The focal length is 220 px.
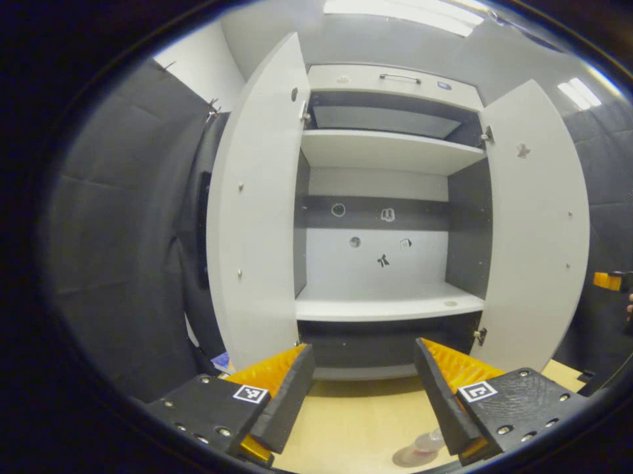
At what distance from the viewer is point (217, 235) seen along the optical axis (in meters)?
0.184

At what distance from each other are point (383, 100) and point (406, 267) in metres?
0.624

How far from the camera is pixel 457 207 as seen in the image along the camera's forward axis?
0.574 m

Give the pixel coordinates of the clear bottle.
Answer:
(428, 439)

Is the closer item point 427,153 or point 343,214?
point 427,153

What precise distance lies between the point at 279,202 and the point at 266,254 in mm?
106

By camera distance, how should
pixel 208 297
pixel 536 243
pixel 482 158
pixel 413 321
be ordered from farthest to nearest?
pixel 208 297 → pixel 413 321 → pixel 482 158 → pixel 536 243

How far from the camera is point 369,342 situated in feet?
1.924

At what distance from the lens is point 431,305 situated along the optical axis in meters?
0.436

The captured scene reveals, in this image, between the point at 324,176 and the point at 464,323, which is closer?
the point at 464,323

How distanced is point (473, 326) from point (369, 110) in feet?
2.586

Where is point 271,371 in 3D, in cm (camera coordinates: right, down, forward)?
(-3.2, 9.0, 10.0)

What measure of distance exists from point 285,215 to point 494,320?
0.539m

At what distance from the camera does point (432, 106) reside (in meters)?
0.429

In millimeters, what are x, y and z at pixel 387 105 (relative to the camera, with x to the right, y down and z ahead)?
(183, -446, 480)

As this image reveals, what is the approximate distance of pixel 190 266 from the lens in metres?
0.862

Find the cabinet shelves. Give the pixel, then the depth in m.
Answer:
(390, 307), 0.465 m

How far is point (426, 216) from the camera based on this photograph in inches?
25.95

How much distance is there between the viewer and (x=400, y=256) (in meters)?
0.678

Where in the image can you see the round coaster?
[408,456]
